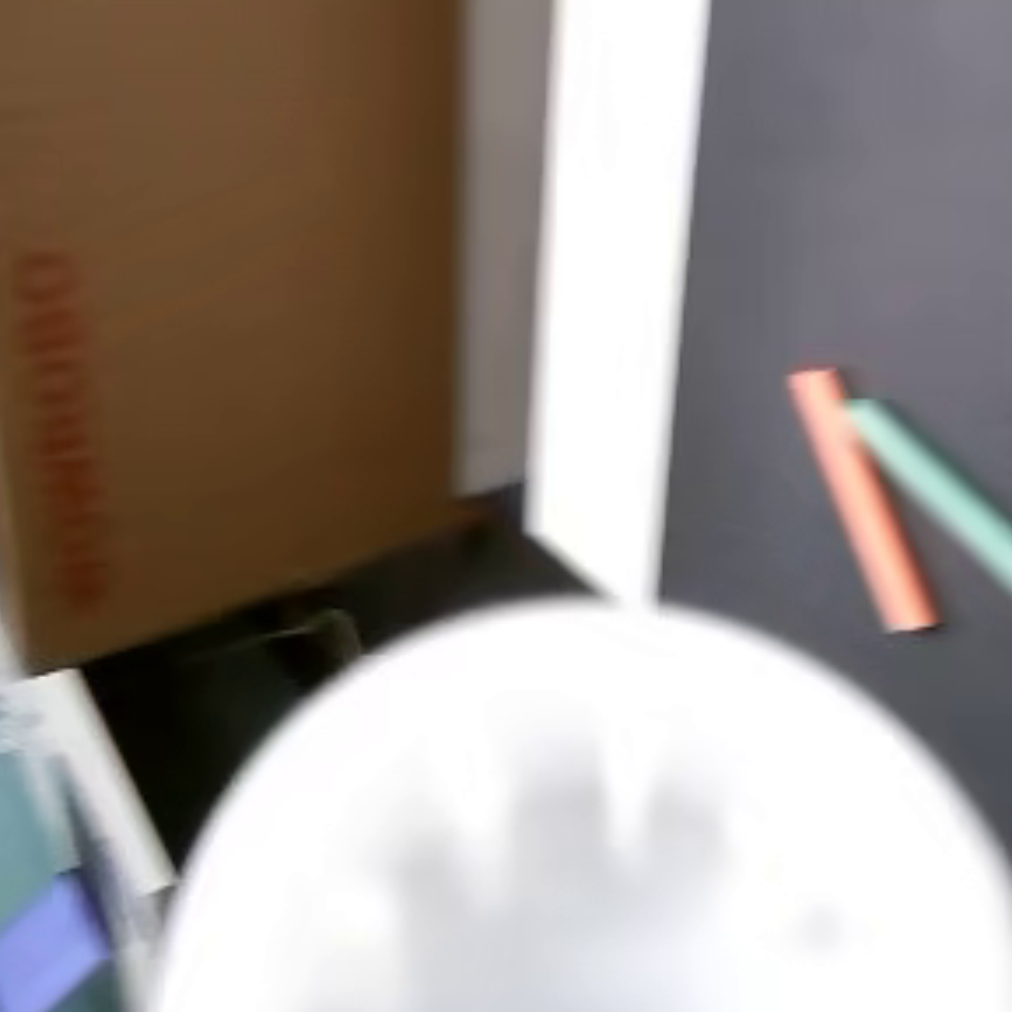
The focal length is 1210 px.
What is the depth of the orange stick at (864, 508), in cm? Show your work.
Actual span: about 7.8 cm
Opposite edges: (807, 372), (914, 627)
Span in pixels = sqrt((914 - 807)^2 + (627 - 372)^2) = 277 px
Distance = focal length * actual span / span in pixels = 1210 * 7.8 / 277 = 34.1 cm
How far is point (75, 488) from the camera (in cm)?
47.2
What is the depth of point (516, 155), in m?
0.542
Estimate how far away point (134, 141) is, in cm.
44.1
